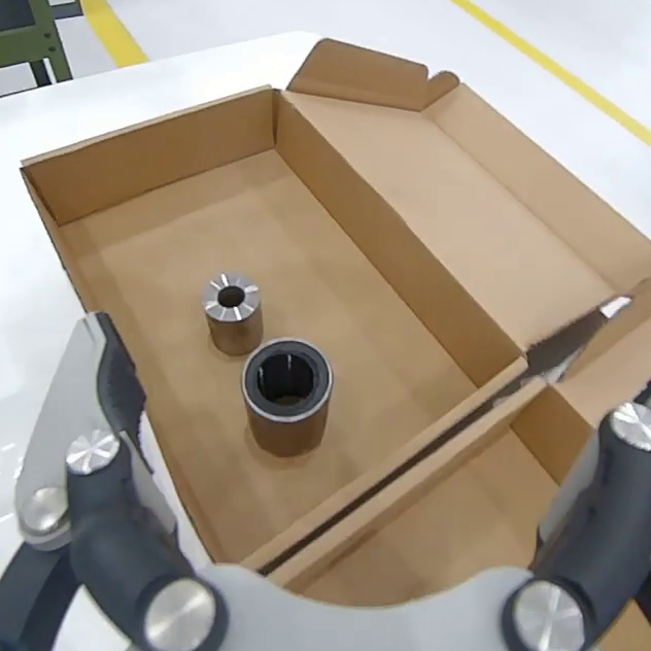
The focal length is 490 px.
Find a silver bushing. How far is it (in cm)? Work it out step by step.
Pixel: (232, 313)
Edge pixels: (229, 274), (234, 355)
Apparent size = sqrt((234 - 229)^2 + (355 - 274)^2) = 81 px
True size ≈ 5.8 cm
Distance = focal length * true size / apparent size = 490 * 5.8 / 81 = 35.1 cm
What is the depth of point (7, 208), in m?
0.403
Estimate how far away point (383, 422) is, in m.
0.340
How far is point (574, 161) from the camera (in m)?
1.470
